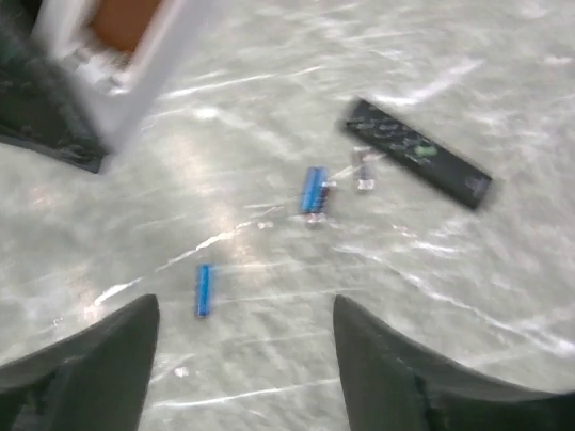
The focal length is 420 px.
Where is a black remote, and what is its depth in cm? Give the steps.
Position in the image: (368, 123)
Endpoints: (348, 111), (485, 196)
Size in the image = sqrt((485 - 348)^2 + (196 - 111)^2) = 161 px
Physical size: about 14.6 cm
Depth = focal length * physical size / size in the image = 420 * 14.6 / 161 = 38.1 cm
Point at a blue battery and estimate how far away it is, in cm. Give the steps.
Position in the image: (204, 271)
Endpoints: (202, 316), (205, 264)
Size in the image = sqrt((205 - 202)^2 + (316 - 264)^2) = 52 px
Physical size: about 4.4 cm
Depth = focal length * physical size / size in the image = 420 * 4.4 / 52 = 35.5 cm
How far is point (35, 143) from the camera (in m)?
0.166
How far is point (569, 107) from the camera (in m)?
0.421
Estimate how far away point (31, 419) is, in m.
0.068
